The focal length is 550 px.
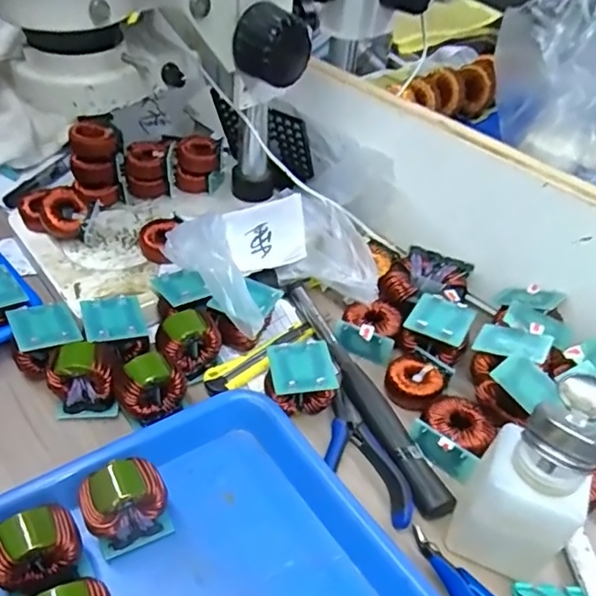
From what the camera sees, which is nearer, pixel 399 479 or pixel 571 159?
pixel 399 479

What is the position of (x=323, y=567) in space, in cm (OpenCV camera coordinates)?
(1.6, 16.7, 31.7)

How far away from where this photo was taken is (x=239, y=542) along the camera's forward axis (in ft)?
1.072

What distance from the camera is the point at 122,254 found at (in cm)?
51.0

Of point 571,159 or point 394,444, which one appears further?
point 571,159

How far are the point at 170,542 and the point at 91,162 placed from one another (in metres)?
0.382

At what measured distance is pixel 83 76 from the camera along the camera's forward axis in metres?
0.388

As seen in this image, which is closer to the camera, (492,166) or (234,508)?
(234,508)

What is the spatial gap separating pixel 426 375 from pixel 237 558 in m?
0.205

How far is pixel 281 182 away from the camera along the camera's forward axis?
0.596 metres

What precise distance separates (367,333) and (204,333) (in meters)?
0.132

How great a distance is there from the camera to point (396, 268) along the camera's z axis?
20.12 inches

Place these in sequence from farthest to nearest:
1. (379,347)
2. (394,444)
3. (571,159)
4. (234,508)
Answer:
(571,159)
(379,347)
(394,444)
(234,508)

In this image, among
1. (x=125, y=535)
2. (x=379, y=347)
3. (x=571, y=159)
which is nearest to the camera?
(x=125, y=535)

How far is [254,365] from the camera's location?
0.435m

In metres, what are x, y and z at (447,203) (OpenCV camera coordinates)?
(0.133, -0.080, 0.528)

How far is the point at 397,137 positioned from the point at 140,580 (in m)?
0.448

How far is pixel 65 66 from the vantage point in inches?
15.63

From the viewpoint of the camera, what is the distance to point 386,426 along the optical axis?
1.276ft

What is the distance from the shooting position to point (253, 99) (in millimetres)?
507

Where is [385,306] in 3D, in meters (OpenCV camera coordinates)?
(0.074, 0.011, 0.483)

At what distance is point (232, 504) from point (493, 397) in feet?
0.684

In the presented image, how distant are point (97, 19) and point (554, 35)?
460 mm
